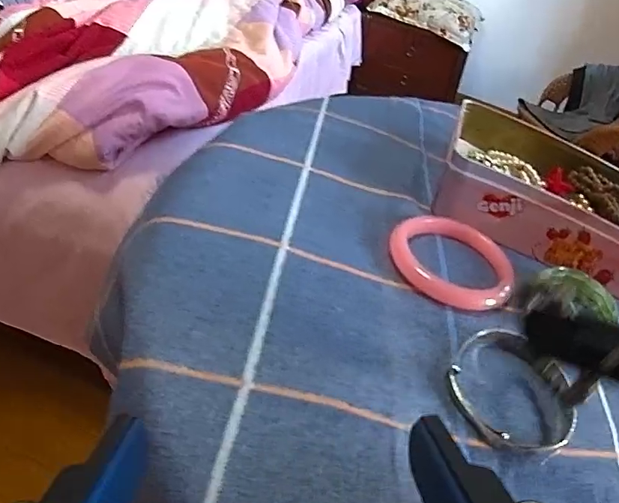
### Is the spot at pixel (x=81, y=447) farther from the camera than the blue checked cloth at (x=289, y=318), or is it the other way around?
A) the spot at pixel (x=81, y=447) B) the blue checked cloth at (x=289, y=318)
A)

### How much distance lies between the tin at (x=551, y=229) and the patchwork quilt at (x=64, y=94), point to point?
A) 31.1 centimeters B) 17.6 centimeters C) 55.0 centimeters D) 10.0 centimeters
C)

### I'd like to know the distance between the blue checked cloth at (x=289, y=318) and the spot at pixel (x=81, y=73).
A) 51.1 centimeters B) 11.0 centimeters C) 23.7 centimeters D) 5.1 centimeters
A)

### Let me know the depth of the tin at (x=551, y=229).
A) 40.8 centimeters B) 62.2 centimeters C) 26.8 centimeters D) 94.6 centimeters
C)

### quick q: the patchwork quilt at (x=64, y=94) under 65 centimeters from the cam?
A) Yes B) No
A)

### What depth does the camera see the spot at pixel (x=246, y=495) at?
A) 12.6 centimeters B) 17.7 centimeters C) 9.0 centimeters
A)

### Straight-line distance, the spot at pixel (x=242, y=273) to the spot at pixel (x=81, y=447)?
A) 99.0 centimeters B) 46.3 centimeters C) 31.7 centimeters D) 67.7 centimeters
D)

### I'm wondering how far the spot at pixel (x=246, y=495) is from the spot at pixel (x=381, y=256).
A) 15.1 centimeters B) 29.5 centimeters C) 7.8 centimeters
A)

